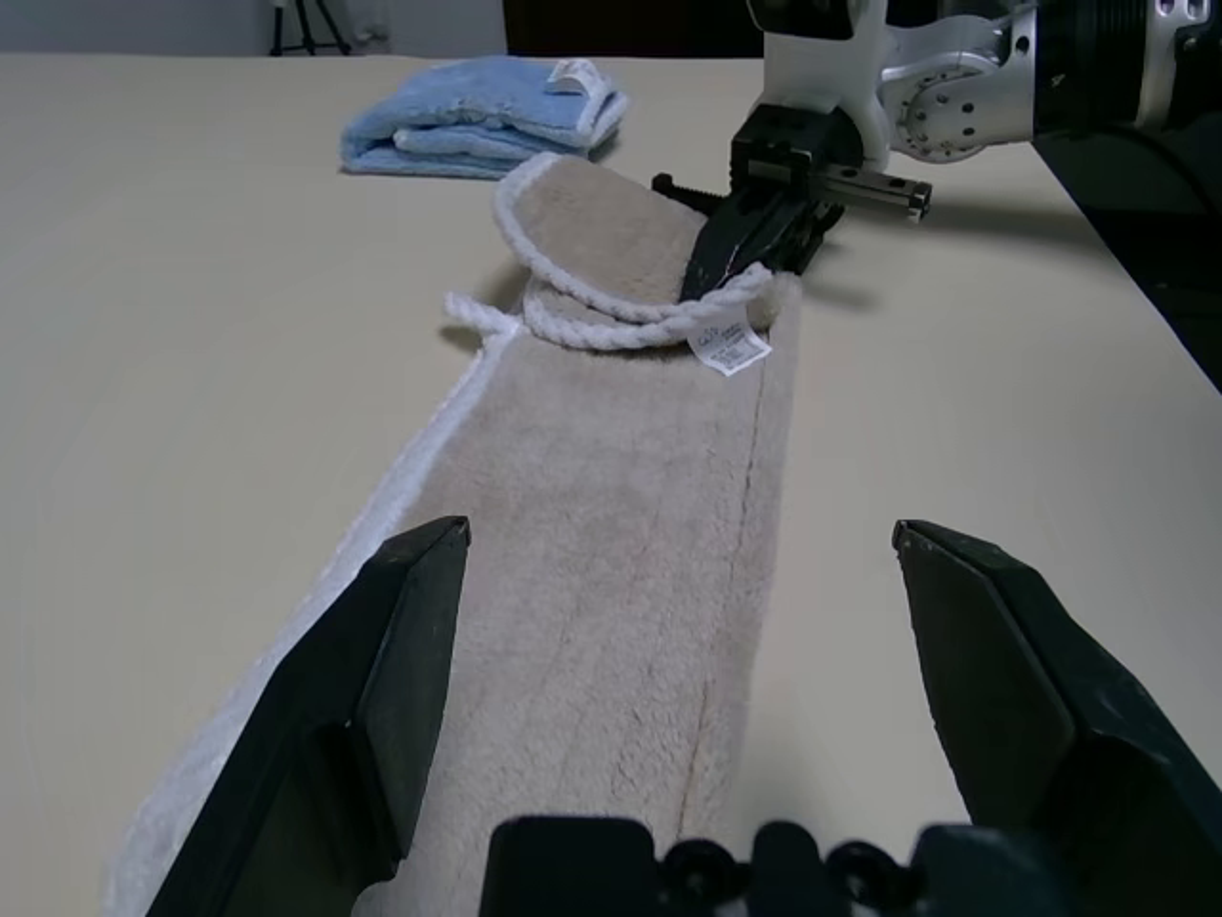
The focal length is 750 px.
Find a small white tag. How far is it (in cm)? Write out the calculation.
Pixel: (730, 344)
Opposite edges: (714, 322), (744, 368)
Apparent size = sqrt((744 - 714)**2 + (368 - 322)**2) = 55 px
Real size ~ 2.2 cm
Depth = focal length * real size / apparent size = 750 * 2.2 / 55 = 30.0 cm
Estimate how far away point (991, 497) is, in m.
0.237
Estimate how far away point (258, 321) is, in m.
0.351
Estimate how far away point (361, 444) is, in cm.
27.6
